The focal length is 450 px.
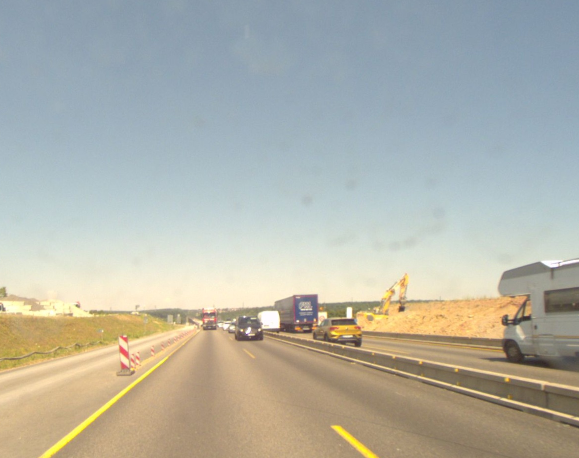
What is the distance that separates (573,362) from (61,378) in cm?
1419

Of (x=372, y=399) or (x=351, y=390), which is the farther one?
(x=351, y=390)

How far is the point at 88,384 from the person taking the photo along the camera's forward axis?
438 inches

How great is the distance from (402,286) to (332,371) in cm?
5532

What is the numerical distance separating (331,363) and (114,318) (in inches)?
2085

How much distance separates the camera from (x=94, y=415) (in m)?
7.22

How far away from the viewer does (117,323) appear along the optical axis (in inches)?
2306

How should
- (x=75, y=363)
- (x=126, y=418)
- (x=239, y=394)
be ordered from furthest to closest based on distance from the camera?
1. (x=75, y=363)
2. (x=239, y=394)
3. (x=126, y=418)

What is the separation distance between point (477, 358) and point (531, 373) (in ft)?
15.0

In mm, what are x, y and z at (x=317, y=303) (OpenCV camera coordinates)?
(2568, 7517, 46109)

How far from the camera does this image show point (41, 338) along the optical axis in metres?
28.0

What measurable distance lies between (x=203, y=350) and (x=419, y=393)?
50.8ft

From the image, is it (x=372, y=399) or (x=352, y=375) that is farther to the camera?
(x=352, y=375)

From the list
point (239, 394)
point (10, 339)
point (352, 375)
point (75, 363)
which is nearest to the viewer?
point (239, 394)

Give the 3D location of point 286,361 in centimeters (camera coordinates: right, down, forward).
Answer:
(-17, 502, 1684)

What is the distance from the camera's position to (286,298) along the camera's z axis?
151 feet

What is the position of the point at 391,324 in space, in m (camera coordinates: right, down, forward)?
(9.56, 9.42, 45.42)

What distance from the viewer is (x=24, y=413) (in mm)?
7413

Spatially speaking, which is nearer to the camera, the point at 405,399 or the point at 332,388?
the point at 405,399

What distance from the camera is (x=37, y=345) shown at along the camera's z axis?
2584 cm

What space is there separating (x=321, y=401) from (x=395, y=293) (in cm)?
5977

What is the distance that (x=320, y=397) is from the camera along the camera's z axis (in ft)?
29.8

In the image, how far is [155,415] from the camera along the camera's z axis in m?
7.25
